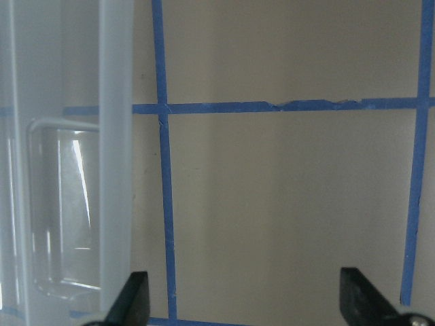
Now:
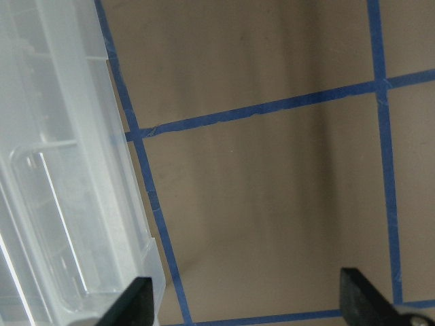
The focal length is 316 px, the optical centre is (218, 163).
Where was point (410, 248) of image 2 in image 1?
[184, 267]
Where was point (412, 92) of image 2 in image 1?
[188, 120]
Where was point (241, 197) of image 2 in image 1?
[43, 189]
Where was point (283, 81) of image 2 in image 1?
[83, 90]
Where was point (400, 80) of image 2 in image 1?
[179, 108]
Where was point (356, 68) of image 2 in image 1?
[143, 90]
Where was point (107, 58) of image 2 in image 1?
out of view
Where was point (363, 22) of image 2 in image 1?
[150, 50]
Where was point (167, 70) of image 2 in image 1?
out of view
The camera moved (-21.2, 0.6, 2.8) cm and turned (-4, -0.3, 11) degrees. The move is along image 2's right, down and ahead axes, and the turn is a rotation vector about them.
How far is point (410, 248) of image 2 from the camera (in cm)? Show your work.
Same point in image 1: (184, 267)
Lens distortion: small
With the camera's turn undone = (184, 267) rotated by (4, 0.3, -11) degrees = (204, 247)
Shift in x = 204 - 410 = -206 px
Pixels from centre = 204 - 218 = -14 px
Depth = (focal length * move right - pixels from centre * move ahead) / shift = (316 * (-21.2) - (-14) * 2.8) / (-206) = (-6699.2 - (-39.2)) / (-206) = -6660 / (-206) = 32.3 cm
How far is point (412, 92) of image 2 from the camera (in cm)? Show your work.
Same point in image 1: (188, 120)
Lens distortion: small
With the camera's turn undone = (188, 120) rotated by (4, 0.3, -11) degrees = (179, 104)
Shift in x = 179 - 412 = -233 px
Pixels from centre = 179 - 218 = -39 px
Depth = (focal length * move right - pixels from centre * move ahead) / shift = (316 * (-21.2) - (-39) * 2.8) / (-233) = (-6699.2 - (-109.2)) / (-233) = -6590 / (-233) = 28.3 cm
